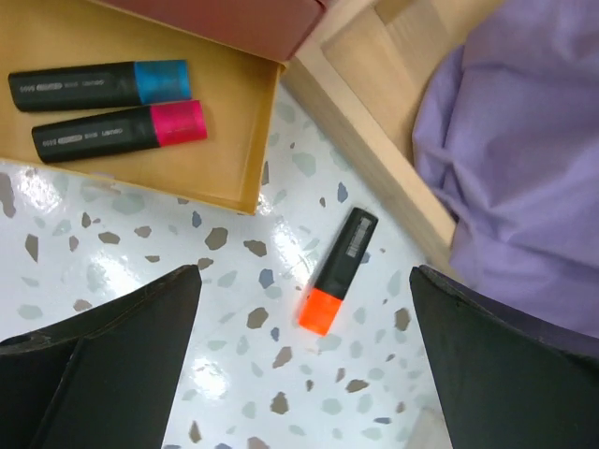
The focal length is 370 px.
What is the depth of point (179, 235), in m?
0.27
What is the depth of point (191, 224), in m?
0.27
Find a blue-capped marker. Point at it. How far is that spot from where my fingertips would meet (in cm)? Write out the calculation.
Where the fingertips would meet: at (303, 274), depth: about 14.9 cm
Blue-capped marker: at (119, 84), depth: about 23.0 cm
Ahead = object depth - fingertip depth = 23.0 - 14.9 = 8.1 cm
Right of the fingertips: about -11.7 cm
Down from the fingertips: about -11.0 cm
Straight-line distance = sqrt(ahead^2 + right^2 + down^2) = sqrt(8.1^2 + (-11.7)^2 + (-11.0)^2) = 18.0 cm
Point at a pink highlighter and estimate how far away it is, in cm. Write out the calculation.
Location: (171, 123)
Edges: (36, 146), (203, 118)
Size in the image = sqrt((203 - 36)^2 + (146 - 118)^2) = 169 px
Physical size: about 10.4 cm
Depth = focal length * physical size / size in the image = 370 * 10.4 / 169 = 22.8 cm
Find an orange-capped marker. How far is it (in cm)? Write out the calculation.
Location: (331, 285)
Edges: (311, 329), (366, 213)
Size in the image = sqrt((366 - 311)^2 + (329 - 213)^2) = 128 px
Physical size: about 10.2 cm
Depth = focal length * physical size / size in the image = 370 * 10.2 / 128 = 29.5 cm
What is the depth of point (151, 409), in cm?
10.5
